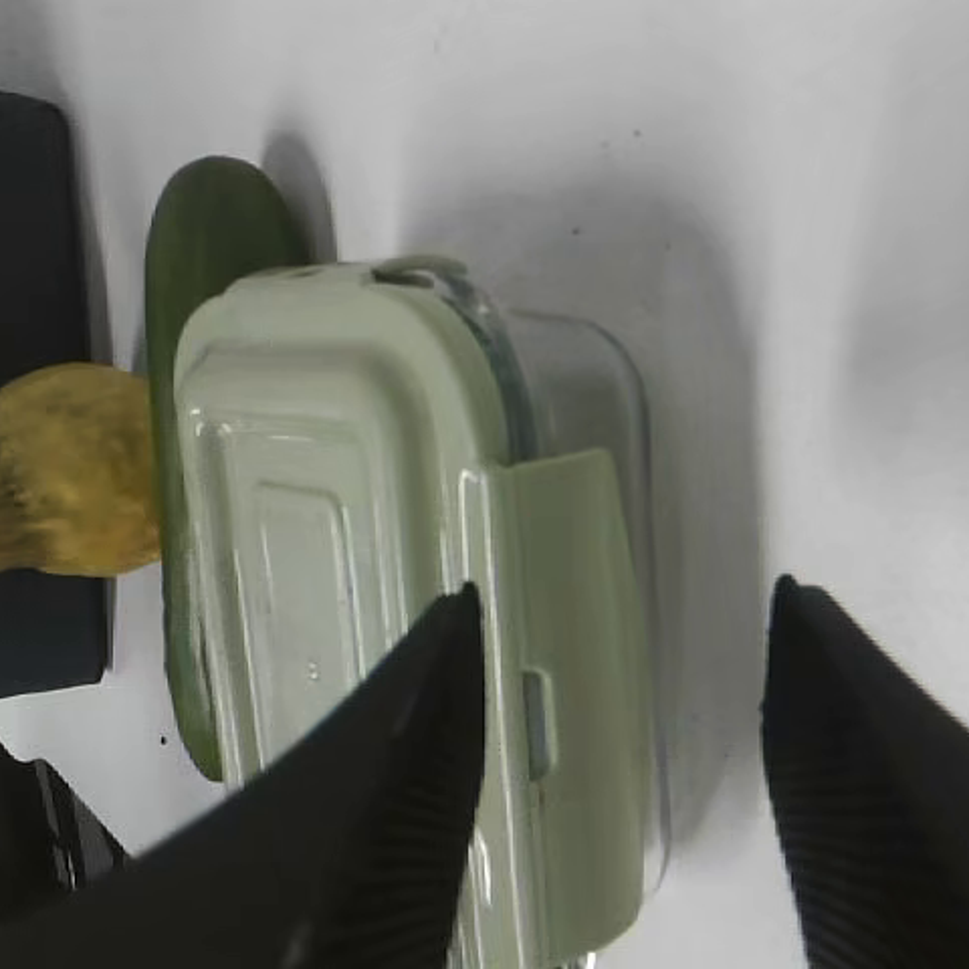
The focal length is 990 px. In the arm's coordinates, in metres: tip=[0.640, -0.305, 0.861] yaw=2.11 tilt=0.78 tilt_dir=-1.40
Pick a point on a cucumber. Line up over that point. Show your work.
Cucumber: at (227, 227)
Spot straight below the gripper: (873, 549)
Offset right in the picture ≈ -0.164 m
Offset up in the picture ≈ 0.057 m
Picture right, in the arm's axes = (cos(yaw), sin(yaw)) = (cos(2.11), sin(2.11)) = (-0.513, 0.858)
Picture up, in the arm's axes = (-sin(yaw), cos(yaw)) = (-0.858, -0.513)
Move = offset right × picture right + offset up × picture up = -0.164 × (-0.513, 0.858) + 0.057 × (-0.858, -0.513) = (0.035, -0.170) m
Target = tip + move = (0.640, -0.305) + (0.035, -0.170) = (0.675, -0.475) m
Distance to move = √(0.035² + (-0.170)²) = 0.174 m
Lined up to begin with (within 0.02 m)? 0.174 ≥ 0.02, so no
